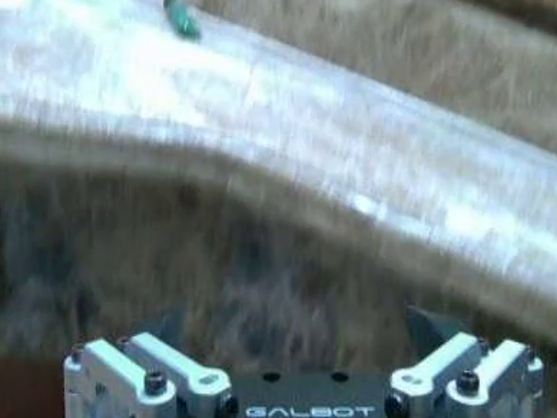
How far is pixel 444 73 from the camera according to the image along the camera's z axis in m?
0.71

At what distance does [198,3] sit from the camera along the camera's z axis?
763 millimetres

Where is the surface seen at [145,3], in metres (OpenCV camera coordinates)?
(-0.205, -0.237, 0.698)

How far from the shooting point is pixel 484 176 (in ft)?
1.71

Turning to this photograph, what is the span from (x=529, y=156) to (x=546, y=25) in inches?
5.81

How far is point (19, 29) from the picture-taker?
469 mm

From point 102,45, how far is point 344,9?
380mm

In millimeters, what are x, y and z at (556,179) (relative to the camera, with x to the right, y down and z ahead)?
(356, -29, 602)

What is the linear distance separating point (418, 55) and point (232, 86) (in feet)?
1.13

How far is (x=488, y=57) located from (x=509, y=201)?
280 millimetres

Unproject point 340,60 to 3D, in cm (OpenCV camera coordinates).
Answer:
(9.8, -17.9, 74.3)

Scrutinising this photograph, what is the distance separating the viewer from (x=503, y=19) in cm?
67.2

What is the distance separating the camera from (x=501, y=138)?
2.277ft

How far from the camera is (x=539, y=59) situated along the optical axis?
2.220 ft

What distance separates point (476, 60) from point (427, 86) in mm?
74

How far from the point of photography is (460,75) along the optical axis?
0.70 m

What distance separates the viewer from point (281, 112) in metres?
0.48
